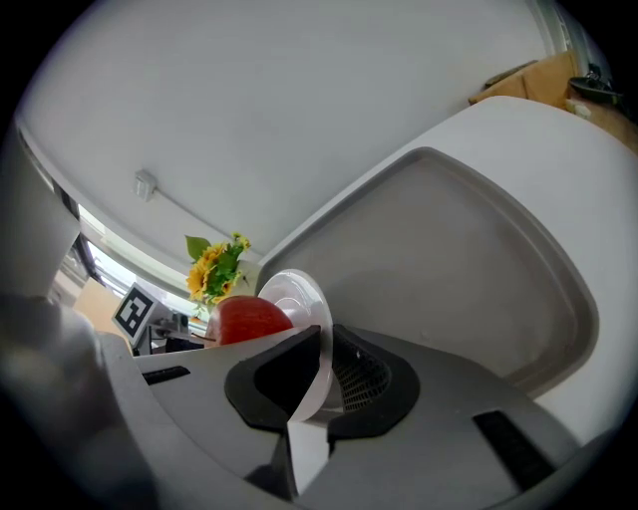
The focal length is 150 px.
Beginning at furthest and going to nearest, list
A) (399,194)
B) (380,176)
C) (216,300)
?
(216,300)
(380,176)
(399,194)

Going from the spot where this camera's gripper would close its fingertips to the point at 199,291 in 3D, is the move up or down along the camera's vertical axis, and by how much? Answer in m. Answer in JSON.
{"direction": "down", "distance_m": 0.029}

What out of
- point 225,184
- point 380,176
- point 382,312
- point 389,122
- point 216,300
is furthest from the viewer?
point 225,184

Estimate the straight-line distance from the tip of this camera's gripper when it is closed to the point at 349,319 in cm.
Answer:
5.6

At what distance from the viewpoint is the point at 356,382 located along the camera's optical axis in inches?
2.96

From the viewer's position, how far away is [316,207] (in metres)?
0.486

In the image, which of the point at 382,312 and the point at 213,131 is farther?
the point at 213,131

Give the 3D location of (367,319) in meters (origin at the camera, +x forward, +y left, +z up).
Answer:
(0.136, -0.041, -0.063)

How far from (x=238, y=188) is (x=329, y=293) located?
42.7cm

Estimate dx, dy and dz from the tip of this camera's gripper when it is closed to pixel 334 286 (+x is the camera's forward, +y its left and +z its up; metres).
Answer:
(0.077, -0.019, 0.013)

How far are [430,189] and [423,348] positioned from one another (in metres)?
0.162

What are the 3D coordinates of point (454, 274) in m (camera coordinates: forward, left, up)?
(0.099, -0.104, -0.017)

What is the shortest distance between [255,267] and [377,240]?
27.5 centimetres

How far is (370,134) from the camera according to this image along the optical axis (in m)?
0.345

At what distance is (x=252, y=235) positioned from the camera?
1.737 feet

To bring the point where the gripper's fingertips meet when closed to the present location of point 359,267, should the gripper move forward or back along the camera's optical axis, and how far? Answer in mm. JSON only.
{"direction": "forward", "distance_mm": 64}

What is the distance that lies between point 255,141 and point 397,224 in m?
0.407

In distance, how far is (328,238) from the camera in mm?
235

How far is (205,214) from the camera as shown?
439 millimetres

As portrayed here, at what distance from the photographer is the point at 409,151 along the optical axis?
0.573 ft

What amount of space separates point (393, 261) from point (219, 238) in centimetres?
60.5

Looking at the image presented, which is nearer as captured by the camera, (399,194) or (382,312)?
(382,312)

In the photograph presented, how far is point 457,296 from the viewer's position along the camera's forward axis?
0.298 feet

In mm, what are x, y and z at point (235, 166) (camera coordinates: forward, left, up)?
(358, 253, 248)

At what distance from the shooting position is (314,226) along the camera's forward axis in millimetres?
262

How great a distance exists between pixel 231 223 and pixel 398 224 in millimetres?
530
